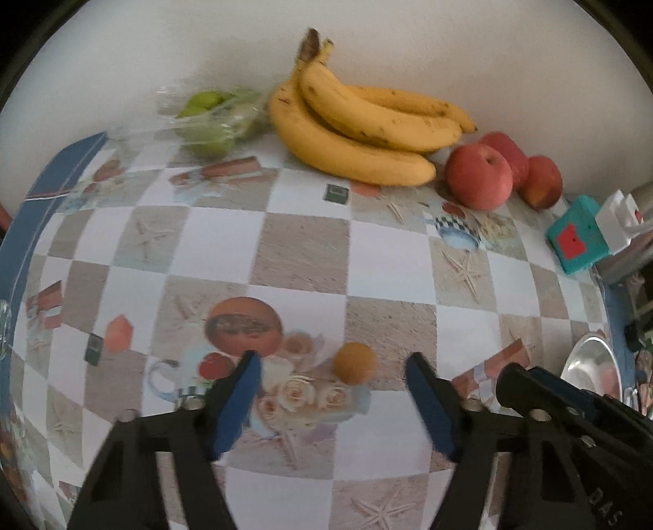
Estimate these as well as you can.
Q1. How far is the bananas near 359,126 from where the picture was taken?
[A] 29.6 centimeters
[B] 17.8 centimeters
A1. [B] 17.8 centimeters

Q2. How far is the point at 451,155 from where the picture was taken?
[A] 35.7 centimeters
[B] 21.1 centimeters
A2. [B] 21.1 centimeters

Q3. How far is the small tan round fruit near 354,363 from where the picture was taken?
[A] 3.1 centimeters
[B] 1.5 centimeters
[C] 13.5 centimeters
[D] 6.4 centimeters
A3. [C] 13.5 centimeters

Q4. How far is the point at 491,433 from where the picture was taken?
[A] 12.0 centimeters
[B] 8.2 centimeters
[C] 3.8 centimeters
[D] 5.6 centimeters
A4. [D] 5.6 centimeters

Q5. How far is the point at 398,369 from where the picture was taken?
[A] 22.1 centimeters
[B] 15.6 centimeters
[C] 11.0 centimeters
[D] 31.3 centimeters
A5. [B] 15.6 centimeters

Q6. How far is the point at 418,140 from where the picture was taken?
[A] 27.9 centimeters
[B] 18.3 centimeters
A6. [B] 18.3 centimeters

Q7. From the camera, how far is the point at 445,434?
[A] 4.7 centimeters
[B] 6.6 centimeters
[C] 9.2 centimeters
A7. [B] 6.6 centimeters

